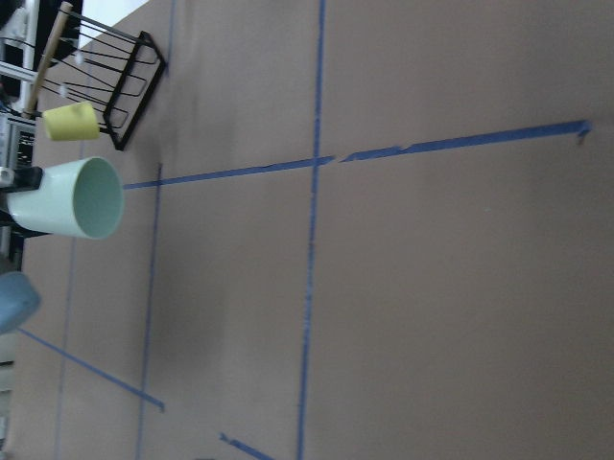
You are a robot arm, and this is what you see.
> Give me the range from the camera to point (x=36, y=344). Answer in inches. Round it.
Roughly 48 inches from the viewpoint.
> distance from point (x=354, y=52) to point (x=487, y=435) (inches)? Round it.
Around 18 inches, point to point.
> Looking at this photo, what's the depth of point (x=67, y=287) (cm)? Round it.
It's about 111 centimetres away.
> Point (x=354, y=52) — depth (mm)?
It's roughly 549 millimetres from the lens.
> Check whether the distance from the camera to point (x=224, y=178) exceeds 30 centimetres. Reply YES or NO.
YES
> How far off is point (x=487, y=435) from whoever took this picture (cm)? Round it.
I'd say 40 centimetres.
